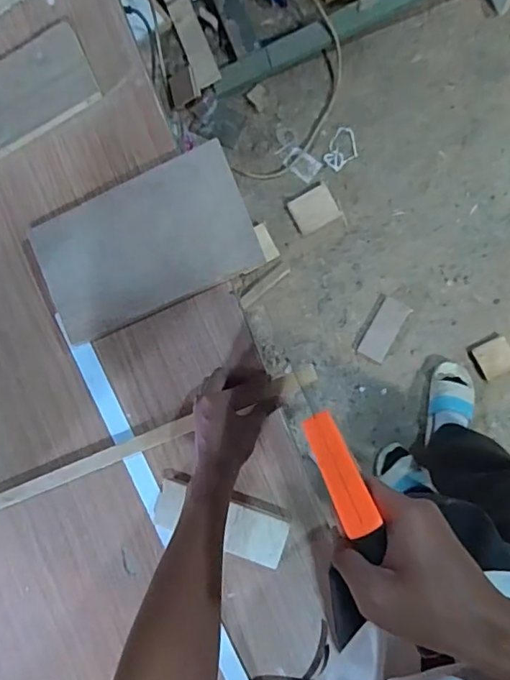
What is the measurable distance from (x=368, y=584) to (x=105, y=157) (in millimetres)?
604

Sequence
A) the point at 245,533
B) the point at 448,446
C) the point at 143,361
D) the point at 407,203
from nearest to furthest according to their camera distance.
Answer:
the point at 245,533
the point at 143,361
the point at 448,446
the point at 407,203

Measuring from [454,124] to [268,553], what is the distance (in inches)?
45.41

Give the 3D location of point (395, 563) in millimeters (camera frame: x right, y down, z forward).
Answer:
(82, 131, 296)

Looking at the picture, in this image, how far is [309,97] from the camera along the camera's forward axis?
141.3 centimetres

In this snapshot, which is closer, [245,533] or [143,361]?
[245,533]

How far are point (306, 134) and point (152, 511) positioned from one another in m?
1.08

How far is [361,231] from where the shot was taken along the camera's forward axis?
1.38m

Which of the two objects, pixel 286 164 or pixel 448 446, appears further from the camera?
pixel 286 164

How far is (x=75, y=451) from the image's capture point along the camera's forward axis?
67.4 centimetres

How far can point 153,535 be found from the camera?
647 millimetres

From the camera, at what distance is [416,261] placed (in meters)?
1.35

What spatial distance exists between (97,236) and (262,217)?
31.14 inches

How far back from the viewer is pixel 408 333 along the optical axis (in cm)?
134.0

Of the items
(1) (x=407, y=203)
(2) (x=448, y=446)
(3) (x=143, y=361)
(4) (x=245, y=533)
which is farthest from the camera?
(1) (x=407, y=203)

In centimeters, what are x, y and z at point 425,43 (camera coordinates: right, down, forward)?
(40.4, -68.6, 137.4)

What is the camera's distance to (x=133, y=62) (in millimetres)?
699

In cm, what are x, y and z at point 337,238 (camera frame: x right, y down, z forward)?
(20.7, -24.4, 138.3)

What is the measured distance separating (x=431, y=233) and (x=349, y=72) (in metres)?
0.43

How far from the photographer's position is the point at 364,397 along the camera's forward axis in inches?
53.19

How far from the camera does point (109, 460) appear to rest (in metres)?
0.67

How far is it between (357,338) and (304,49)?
0.69m

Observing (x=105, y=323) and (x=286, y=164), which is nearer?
(x=105, y=323)
